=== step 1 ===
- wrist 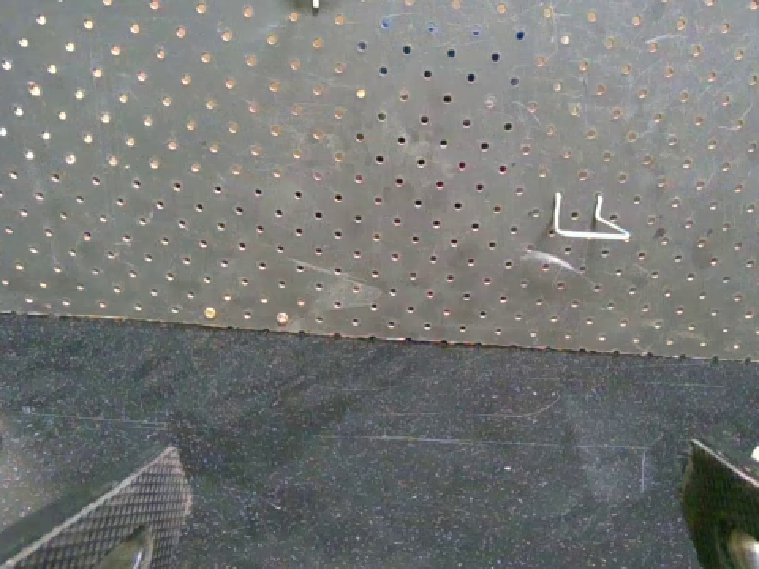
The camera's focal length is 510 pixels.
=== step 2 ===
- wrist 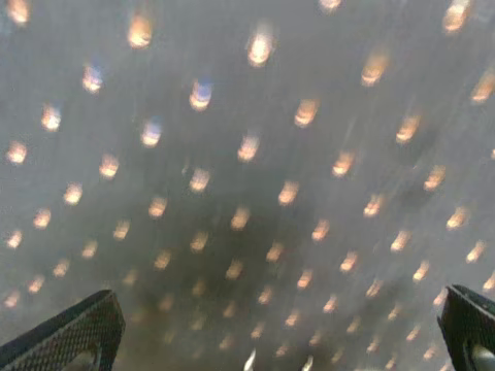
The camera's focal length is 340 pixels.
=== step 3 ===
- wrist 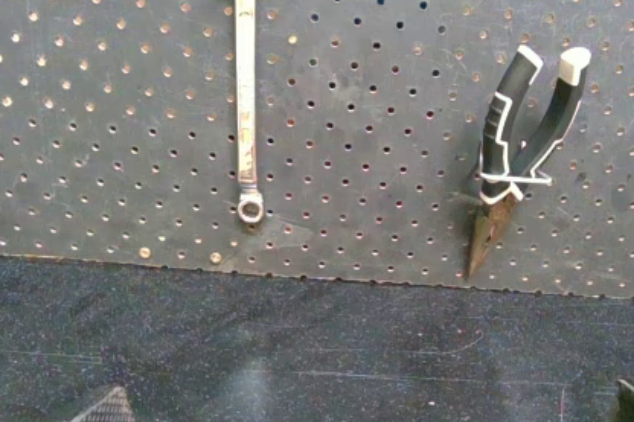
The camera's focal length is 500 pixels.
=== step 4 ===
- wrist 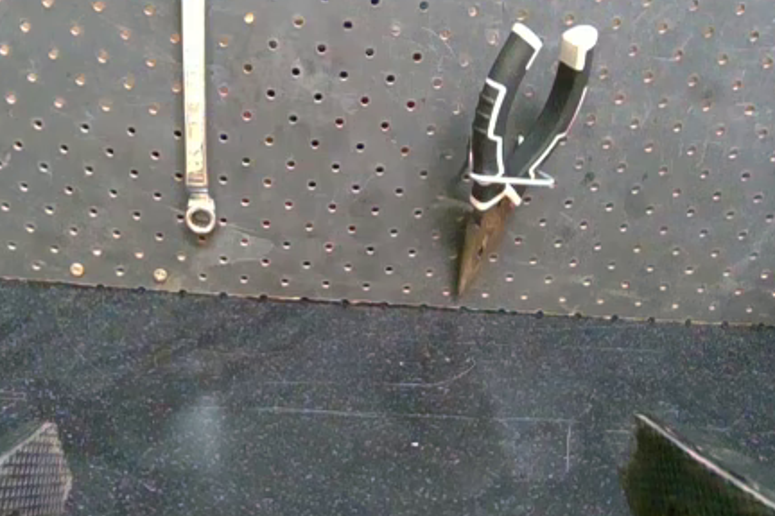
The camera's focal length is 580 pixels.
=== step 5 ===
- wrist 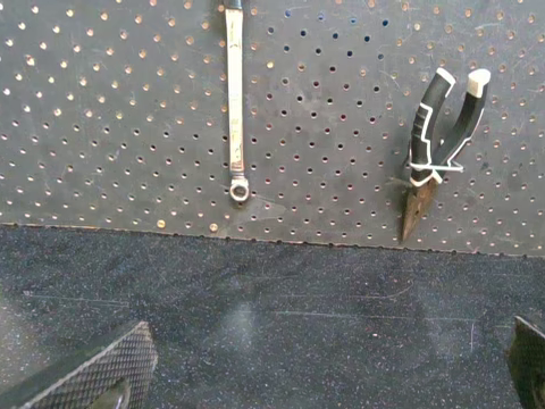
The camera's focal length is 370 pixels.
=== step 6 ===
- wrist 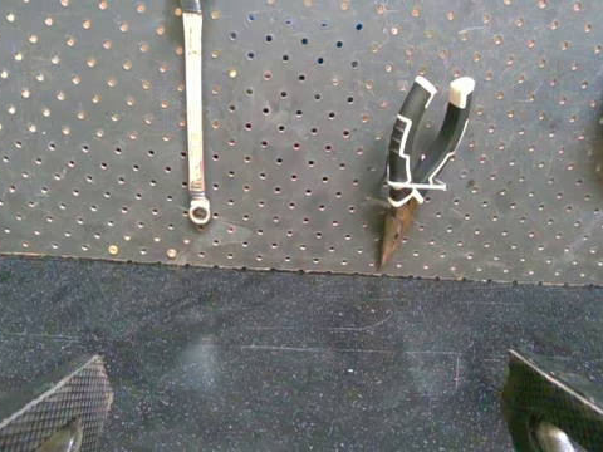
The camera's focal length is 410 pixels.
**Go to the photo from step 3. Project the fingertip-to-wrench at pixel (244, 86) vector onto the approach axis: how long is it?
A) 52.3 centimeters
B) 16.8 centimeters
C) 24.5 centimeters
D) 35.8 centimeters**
C) 24.5 centimeters

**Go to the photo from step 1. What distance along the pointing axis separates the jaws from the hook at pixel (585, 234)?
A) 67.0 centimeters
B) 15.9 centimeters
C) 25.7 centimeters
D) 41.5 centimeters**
C) 25.7 centimeters

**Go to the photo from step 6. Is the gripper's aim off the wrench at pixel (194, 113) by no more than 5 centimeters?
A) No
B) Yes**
A) No

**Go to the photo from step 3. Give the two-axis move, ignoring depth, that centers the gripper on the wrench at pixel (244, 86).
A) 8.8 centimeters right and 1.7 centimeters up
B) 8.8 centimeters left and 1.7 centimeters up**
B) 8.8 centimeters left and 1.7 centimeters up

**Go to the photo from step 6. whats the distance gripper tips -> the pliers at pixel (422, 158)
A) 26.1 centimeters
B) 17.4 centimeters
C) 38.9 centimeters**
A) 26.1 centimeters

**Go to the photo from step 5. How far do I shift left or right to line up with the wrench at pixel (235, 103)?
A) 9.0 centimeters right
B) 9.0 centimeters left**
B) 9.0 centimeters left

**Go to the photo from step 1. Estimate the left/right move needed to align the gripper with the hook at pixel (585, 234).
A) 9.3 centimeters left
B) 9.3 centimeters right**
B) 9.3 centimeters right

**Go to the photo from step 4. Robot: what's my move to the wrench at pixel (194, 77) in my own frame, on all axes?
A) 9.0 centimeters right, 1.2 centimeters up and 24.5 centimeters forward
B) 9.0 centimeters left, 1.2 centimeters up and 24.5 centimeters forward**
B) 9.0 centimeters left, 1.2 centimeters up and 24.5 centimeters forward

